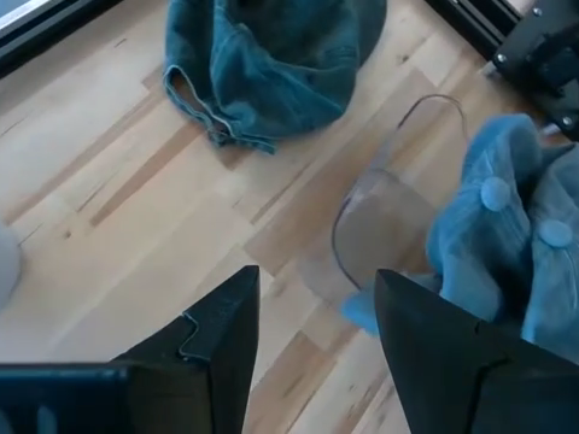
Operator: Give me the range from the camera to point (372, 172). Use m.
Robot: 0.389 m
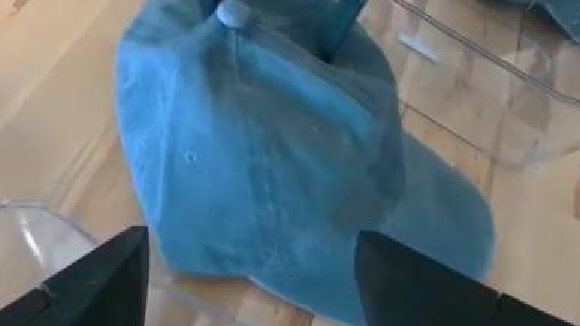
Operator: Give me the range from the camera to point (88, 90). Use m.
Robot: 0.305 m
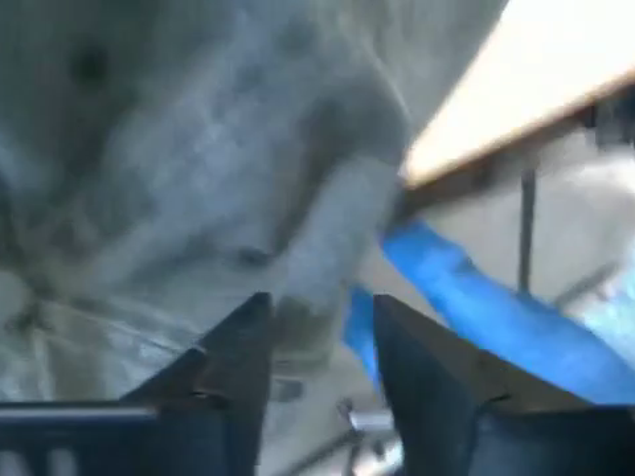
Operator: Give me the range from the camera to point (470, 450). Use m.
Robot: 0.062 m
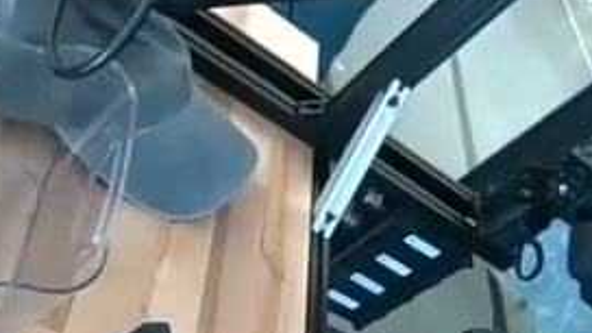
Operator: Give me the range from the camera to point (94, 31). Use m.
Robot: 0.470 m
